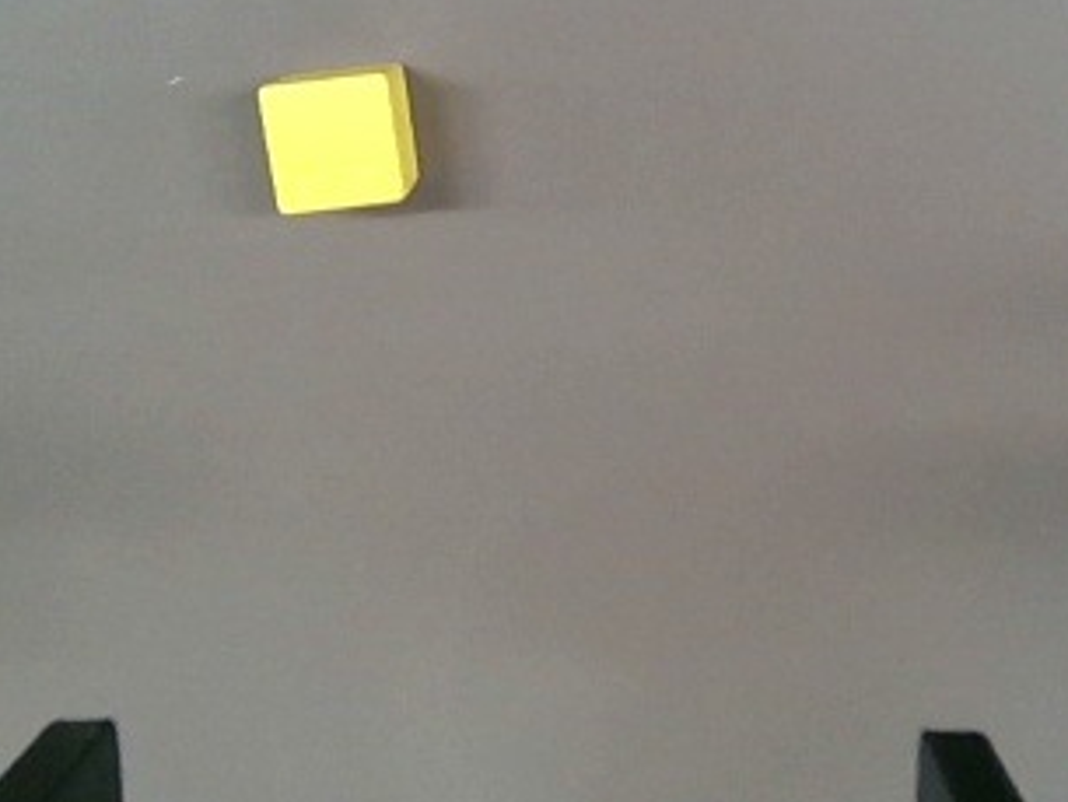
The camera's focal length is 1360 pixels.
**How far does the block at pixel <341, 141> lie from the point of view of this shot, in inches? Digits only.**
20.4

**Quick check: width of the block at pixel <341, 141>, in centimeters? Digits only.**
5.9

